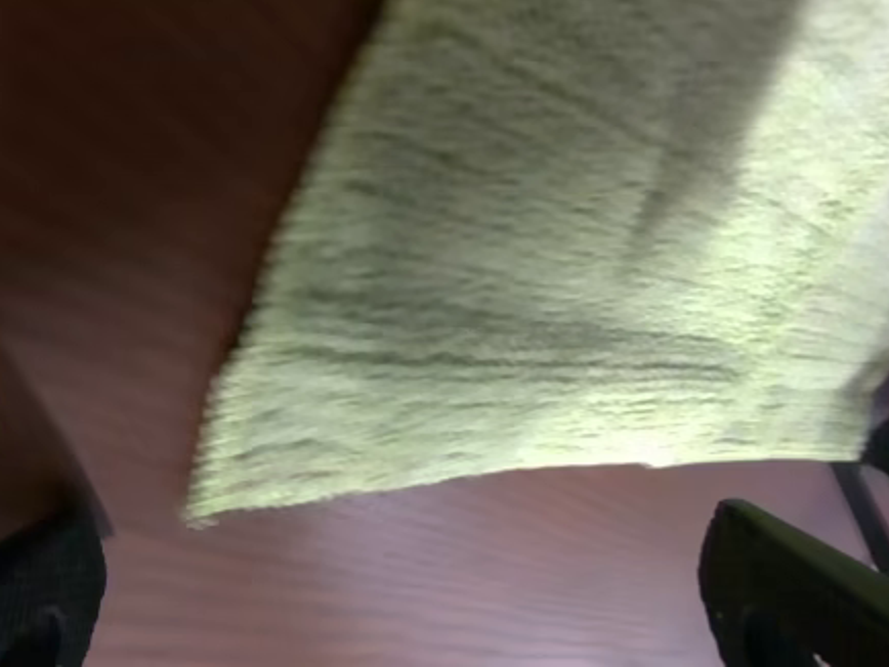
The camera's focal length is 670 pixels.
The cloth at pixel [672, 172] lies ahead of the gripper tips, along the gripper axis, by 5.5 centimetres.
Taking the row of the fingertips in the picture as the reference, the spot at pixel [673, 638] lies below it.
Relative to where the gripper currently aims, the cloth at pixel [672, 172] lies 5.6 centimetres to the right and 3.8 centimetres up.
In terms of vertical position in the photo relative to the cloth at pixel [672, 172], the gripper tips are further down.
